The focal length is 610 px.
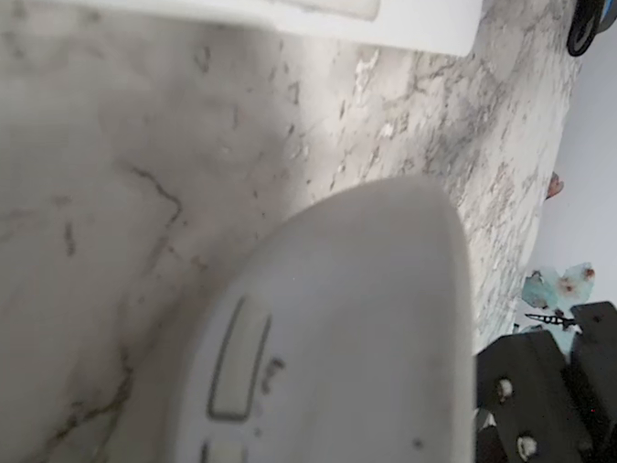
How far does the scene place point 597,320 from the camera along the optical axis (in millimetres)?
194

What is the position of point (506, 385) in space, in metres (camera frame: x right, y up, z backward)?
(0.062, -0.046, -0.196)

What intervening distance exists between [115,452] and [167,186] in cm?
4.2

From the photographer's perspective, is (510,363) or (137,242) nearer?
(137,242)

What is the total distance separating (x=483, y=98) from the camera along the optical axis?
286 mm

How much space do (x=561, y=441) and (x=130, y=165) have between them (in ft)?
0.48

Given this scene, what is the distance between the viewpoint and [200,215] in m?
0.10

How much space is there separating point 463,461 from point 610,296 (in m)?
0.79

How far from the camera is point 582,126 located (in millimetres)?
767

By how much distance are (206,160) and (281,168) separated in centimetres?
2.8

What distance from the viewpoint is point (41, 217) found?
0.07 m

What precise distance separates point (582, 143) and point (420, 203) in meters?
0.76

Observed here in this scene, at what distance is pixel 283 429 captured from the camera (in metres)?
0.07

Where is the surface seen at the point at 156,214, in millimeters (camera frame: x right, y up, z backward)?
(-24, 2, -95)

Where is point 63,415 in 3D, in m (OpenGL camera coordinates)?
(-0.035, -0.025, -0.087)

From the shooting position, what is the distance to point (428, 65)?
0.662ft

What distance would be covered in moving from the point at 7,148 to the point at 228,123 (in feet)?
0.14

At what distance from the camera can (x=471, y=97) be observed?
0.877 ft

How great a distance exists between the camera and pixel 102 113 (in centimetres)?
7.9

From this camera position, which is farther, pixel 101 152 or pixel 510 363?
pixel 510 363
